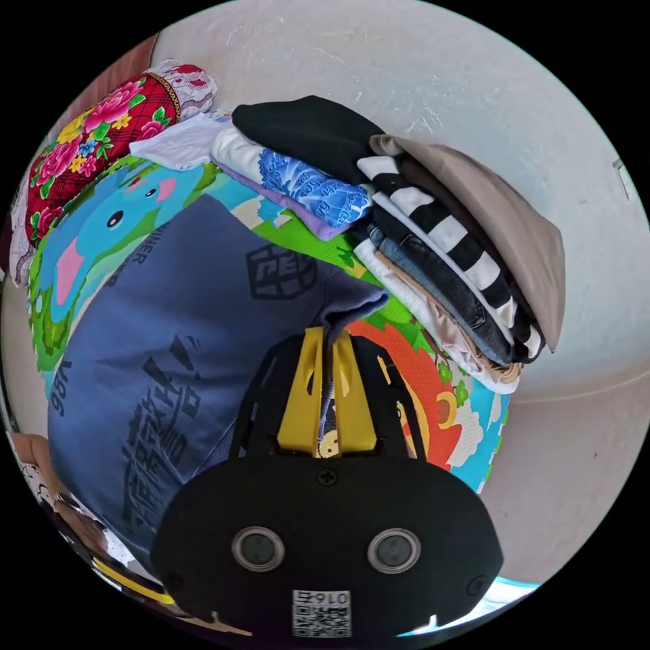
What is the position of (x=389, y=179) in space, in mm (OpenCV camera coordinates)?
(92, -224, 221)

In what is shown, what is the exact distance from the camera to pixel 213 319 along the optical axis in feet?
0.778

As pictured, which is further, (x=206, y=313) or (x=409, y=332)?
(x=409, y=332)

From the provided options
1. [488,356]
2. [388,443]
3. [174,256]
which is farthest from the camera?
[488,356]

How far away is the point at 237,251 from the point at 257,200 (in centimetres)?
17.9

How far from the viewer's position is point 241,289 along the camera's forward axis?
10.11 inches

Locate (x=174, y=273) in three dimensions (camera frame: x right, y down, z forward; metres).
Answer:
(-0.228, -0.084, 0.221)

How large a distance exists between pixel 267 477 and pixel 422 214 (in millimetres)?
314

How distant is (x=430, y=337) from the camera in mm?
376

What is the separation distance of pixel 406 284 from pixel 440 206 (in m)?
0.160

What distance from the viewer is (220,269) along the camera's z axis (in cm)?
25.0

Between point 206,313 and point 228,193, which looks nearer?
point 206,313

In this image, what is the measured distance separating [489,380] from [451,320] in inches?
7.71

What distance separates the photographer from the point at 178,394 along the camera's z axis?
0.199 m

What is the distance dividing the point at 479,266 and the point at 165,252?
466 millimetres

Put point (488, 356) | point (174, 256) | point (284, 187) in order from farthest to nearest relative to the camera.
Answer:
1. point (488, 356)
2. point (284, 187)
3. point (174, 256)

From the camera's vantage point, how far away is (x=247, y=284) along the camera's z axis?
0.853 feet

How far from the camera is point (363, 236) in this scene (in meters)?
0.353

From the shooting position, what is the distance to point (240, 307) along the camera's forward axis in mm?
253

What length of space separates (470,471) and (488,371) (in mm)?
252

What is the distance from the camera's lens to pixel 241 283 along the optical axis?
258mm

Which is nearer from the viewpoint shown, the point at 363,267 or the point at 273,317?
the point at 273,317

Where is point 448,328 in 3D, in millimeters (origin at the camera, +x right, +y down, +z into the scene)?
(231, -4, 320)
